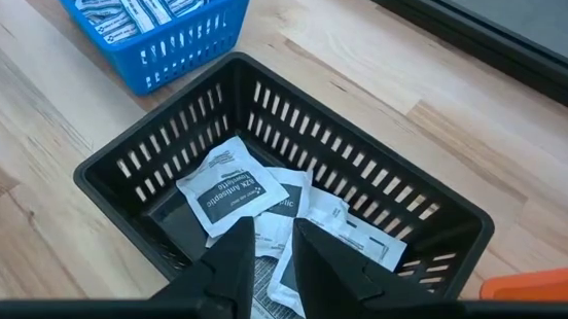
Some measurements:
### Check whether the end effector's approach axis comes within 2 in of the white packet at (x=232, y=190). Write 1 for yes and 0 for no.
1

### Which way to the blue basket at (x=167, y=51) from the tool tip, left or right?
Left.

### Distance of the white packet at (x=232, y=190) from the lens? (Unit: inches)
Looks like 7.6 in.

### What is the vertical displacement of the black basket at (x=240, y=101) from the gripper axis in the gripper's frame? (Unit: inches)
Jog 1.0 in up.

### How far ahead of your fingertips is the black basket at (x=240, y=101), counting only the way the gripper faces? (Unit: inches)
4.4 in more.

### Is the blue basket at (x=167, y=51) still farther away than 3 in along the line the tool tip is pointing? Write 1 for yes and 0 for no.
1

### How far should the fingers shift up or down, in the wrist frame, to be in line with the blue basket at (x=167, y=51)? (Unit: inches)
Go 2.1 in up.

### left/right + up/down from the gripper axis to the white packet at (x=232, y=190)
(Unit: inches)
Move 0.6 in left and 0.8 in down.

